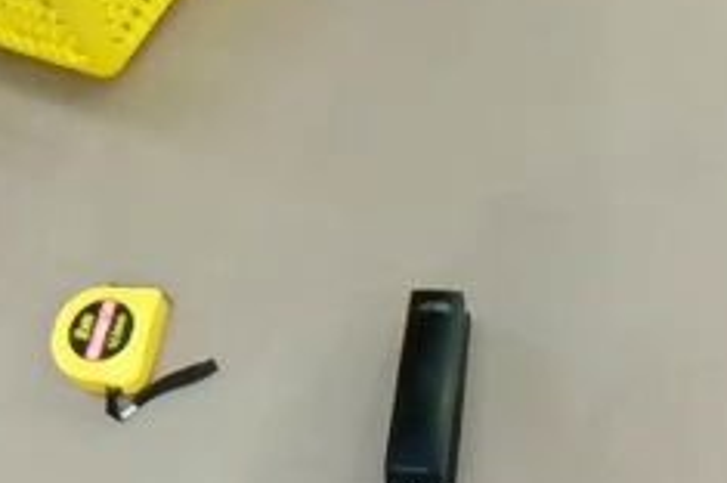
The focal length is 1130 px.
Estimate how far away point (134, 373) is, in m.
0.597
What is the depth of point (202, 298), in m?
0.637
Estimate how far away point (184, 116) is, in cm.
71.0
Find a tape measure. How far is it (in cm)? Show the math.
Pixel: (109, 329)
Endpoints: (85, 292), (158, 396)
Apparent size = √((158 − 85)² + (396 − 292)²) = 127 px
Actual size ≈ 7.3 cm
Distance from the camera = focal length × actual size ÷ apparent size = 1130 × 7.3 ÷ 127 = 65.0 cm
